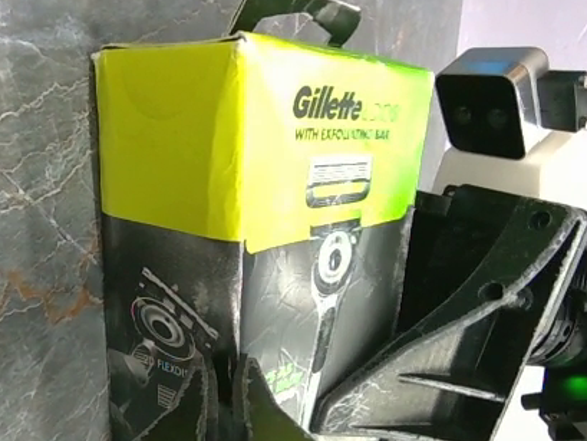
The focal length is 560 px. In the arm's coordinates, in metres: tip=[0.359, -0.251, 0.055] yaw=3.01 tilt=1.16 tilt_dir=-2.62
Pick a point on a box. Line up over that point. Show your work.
Box: pixel (260, 157)
Where the gripper would land: (153, 353)
Gap right in the picture ≈ 0.000 m
Gap up in the picture ≈ 0.054 m
Picture right, in the arm's axes = (cos(yaw), sin(yaw)) = (cos(3.01), sin(3.01)) = (-0.991, 0.131)
Picture up, in the arm's axes = (-sin(yaw), cos(yaw)) = (-0.131, -0.991)
Move = gap right × picture right + gap up × picture up = 0.000 × (-0.991, 0.131) + 0.054 × (-0.131, -0.991) = (-0.007, -0.054) m
Goal = tip + move = (0.359, -0.251) + (-0.007, -0.054) = (0.352, -0.305) m
Length of the move = √((-0.007)² + (-0.054)²) = 0.054 m
Lined up before the move (within 0.02 m)? 0.054 ≥ 0.02, so no
